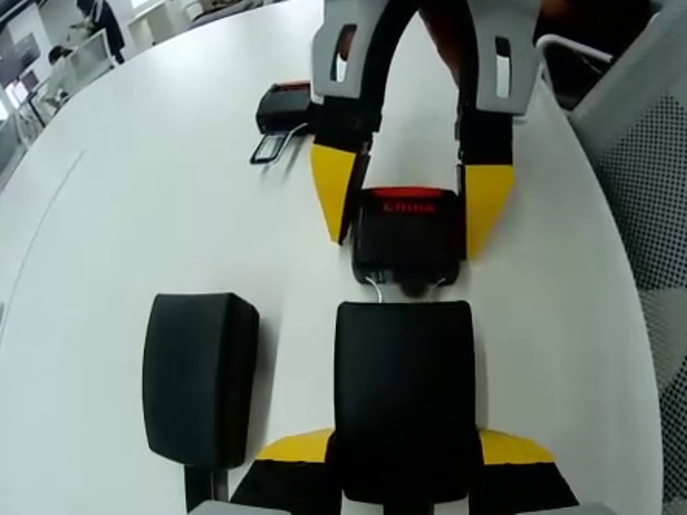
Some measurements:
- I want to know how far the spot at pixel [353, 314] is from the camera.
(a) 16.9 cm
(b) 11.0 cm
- b
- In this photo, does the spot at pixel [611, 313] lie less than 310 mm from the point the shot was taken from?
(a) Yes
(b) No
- a
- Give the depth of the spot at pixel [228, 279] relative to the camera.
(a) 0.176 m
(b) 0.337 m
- a
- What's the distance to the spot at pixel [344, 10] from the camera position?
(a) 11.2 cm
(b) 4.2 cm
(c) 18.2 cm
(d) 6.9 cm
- a
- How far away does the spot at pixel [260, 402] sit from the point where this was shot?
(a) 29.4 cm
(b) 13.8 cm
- b
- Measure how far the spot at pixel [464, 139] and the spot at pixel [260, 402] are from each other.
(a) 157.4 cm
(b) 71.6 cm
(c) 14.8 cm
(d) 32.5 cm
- c
